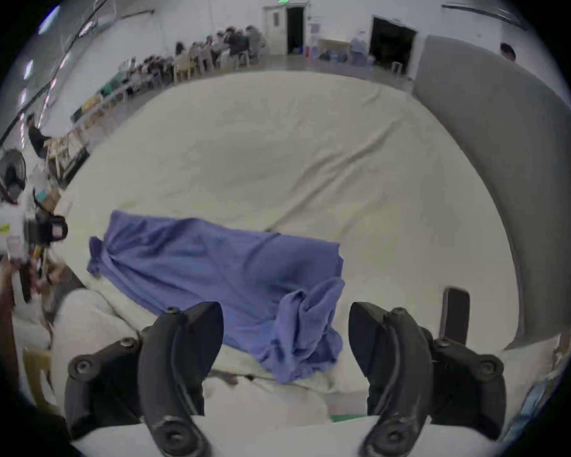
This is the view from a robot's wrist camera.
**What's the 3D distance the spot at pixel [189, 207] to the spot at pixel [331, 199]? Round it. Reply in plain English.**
Roughly 28 centimetres in a straight line.

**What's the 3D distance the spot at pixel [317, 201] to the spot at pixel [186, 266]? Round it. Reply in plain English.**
Roughly 26 centimetres in a straight line.

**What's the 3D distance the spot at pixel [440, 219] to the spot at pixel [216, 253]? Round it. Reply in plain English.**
Roughly 45 centimetres in a straight line.

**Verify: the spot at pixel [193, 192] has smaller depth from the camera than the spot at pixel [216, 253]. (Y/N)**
N.

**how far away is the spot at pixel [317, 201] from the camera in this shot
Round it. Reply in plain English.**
It's roughly 32 centimetres from the lens.

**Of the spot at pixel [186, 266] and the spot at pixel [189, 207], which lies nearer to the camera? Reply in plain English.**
Going with the spot at pixel [186, 266].

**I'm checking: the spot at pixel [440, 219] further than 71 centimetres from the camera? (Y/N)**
N.

